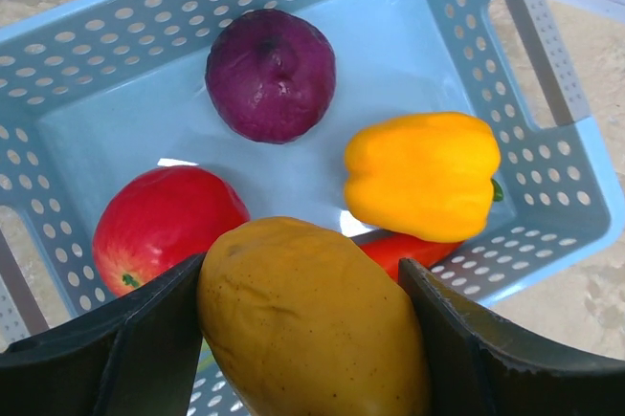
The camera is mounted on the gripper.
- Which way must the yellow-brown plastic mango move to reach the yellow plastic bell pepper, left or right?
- right
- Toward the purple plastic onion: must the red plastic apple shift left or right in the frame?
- right
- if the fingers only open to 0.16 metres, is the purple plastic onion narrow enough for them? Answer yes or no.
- yes
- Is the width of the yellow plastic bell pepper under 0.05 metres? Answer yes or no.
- no
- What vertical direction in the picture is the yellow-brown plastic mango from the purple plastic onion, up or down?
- down
